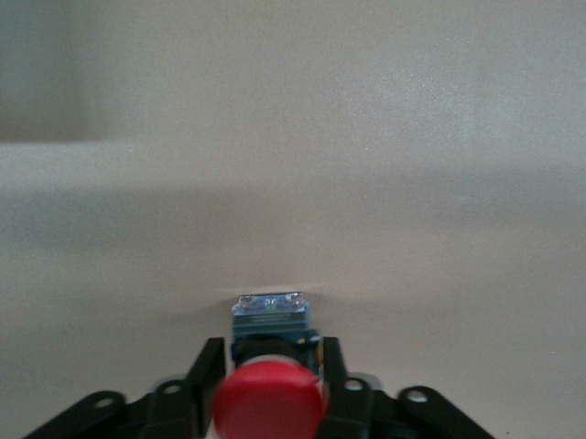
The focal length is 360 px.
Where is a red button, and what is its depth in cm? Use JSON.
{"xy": [269, 400], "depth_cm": 11.1}
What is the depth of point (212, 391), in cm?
13.5
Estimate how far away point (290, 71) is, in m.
0.17
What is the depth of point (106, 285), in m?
0.18
